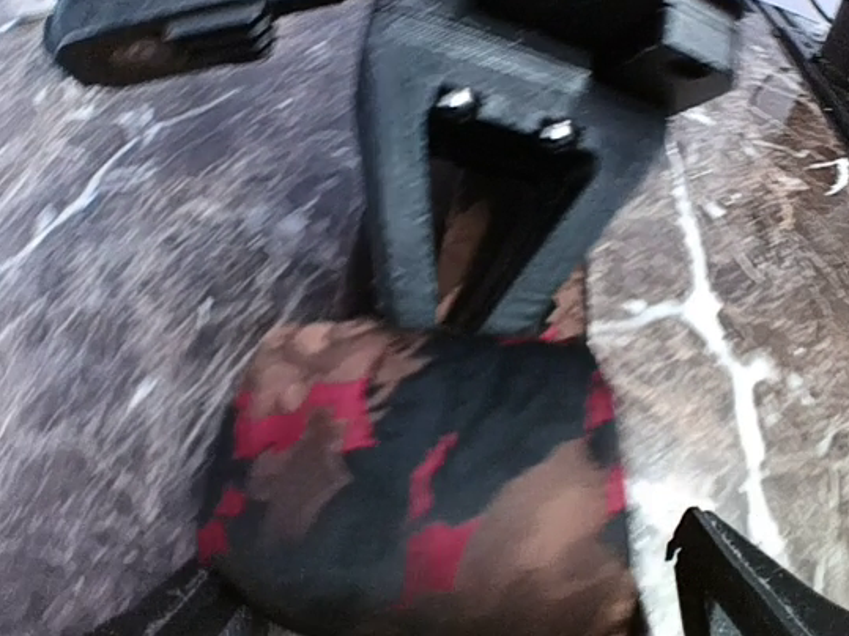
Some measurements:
gripper-frame in-plane gripper move to the fabric at (x=410, y=485) = Left by 1 centimetre / up by 4 centimetres
depth at the fabric at (x=410, y=485) = 6 centimetres
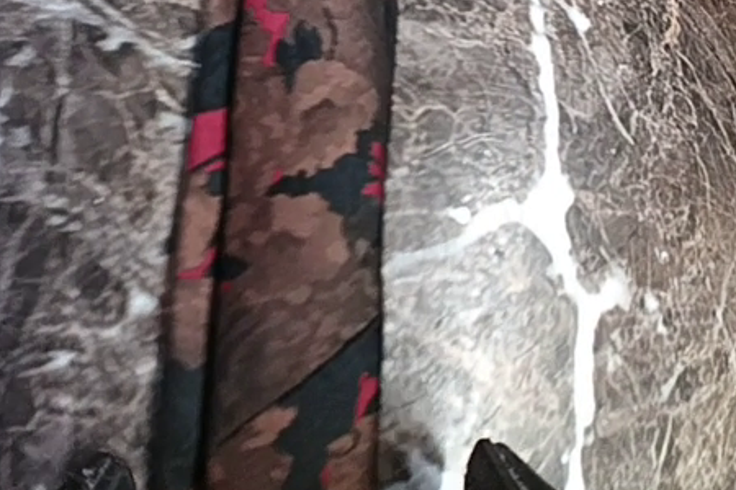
depth at the fabric at (x=267, y=430) = 10 centimetres
